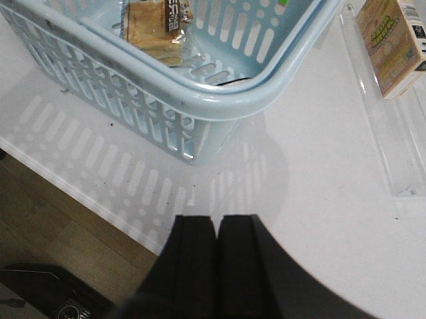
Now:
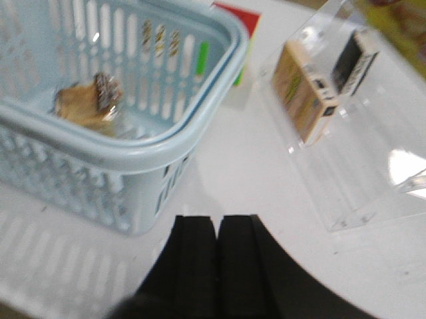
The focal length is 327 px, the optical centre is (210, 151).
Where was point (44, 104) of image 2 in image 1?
[112, 14]
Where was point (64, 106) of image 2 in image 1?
[133, 22]
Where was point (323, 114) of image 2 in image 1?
[416, 69]
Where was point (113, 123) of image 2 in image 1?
[181, 47]
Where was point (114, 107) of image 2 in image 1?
[183, 30]
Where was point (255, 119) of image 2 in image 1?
[333, 59]
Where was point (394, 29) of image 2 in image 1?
out of view
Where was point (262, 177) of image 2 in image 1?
[329, 127]
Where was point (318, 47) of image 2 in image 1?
out of view
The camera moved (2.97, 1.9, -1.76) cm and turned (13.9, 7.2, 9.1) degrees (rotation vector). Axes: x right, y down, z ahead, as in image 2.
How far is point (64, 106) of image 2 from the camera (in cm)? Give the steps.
Same point in image 1: (133, 22)
Lens distortion: small
Corrected for the turn = (133, 22) rotated by (-13.9, -7.2, -9.1) degrees = (81, 120)
Parallax in x = 81 - 64 = 17 px
Pixels from centre = 81 - 210 = -129 px
Depth = (focal length · move right - pixels from centre · move ahead) / parallax = (327 · 2.97 - (-129) · (-1.76)) / 17 = (971.19 - 227.04) / 17 = 744.15 / 17 = 43.8 cm
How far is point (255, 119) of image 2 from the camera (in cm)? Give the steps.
Same point in image 1: (333, 59)
Lens distortion: small
Corrected for the turn = (333, 59) rotated by (-13.9, -7.2, -9.1) degrees = (275, 129)
Parallax in x = 275 - 255 = 20 px
Pixels from centre = 275 - 210 = 65 px
Depth = (focal length · move right - pixels from centre · move ahead) / parallax = (327 · 2.97 - 65 · (-1.76)) / 20 = (971.19 - (-114.4)) / 20 = 1085.59 / 20 = 54.3 cm
